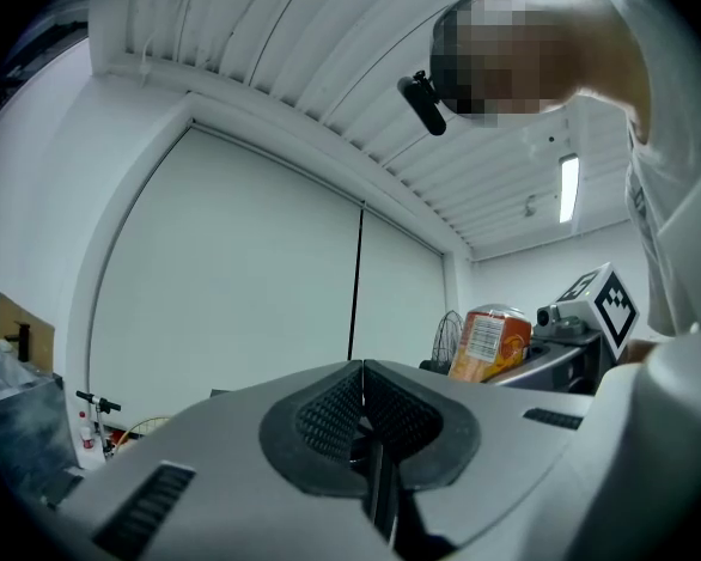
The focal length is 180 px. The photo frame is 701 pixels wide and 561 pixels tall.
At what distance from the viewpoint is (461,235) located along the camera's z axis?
281.2 cm

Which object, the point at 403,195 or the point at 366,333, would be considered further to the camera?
the point at 403,195

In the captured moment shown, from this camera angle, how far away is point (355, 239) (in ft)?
5.644

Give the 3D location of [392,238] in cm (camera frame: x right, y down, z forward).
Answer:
(50.8, -50.5, 209.1)

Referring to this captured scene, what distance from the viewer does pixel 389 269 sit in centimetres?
192.8

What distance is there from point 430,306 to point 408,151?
1.904 m

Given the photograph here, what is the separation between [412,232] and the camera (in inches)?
92.47

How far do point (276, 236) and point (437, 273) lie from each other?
2339 mm

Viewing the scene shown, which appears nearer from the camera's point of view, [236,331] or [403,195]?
[236,331]

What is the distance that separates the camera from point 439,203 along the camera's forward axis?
85.88 inches

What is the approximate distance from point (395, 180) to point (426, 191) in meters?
0.470

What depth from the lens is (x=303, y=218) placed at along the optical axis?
1.411 meters

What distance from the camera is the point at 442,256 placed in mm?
2844

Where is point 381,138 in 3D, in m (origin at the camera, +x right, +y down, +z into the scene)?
(0.271, -1.347, 1.416)

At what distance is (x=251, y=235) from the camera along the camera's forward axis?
3.756 feet

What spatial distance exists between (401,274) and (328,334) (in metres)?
1.135

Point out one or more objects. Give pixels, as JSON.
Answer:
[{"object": "drink", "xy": [492, 342]}]

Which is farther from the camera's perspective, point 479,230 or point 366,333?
point 479,230
